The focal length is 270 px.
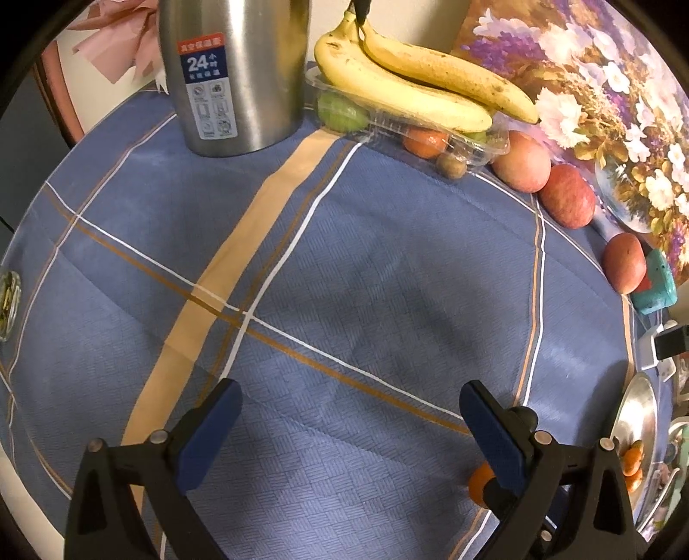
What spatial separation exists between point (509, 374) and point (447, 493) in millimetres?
92

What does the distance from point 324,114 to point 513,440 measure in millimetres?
258

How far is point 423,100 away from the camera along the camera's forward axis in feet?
0.51

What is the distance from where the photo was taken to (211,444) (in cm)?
7.3

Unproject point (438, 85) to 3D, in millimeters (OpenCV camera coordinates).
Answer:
(84, -201, 173)

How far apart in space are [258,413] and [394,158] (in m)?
0.22

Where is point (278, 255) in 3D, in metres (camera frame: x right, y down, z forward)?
(-0.044, -0.030, 0.162)

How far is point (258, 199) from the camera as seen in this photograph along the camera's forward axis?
0.570ft

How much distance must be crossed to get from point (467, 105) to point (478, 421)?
22.9 cm

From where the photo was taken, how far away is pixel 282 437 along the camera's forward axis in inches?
5.02

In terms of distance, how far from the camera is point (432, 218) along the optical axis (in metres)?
0.19

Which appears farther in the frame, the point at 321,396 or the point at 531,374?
the point at 531,374

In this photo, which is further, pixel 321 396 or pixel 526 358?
pixel 526 358

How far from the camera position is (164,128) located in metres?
0.19

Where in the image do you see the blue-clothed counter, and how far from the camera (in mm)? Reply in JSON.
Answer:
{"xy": [388, 267], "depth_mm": 170}

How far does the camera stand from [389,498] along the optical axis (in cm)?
12.2

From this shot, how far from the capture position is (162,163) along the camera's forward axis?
6.95 inches

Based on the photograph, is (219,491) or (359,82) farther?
(359,82)

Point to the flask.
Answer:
[234,73]
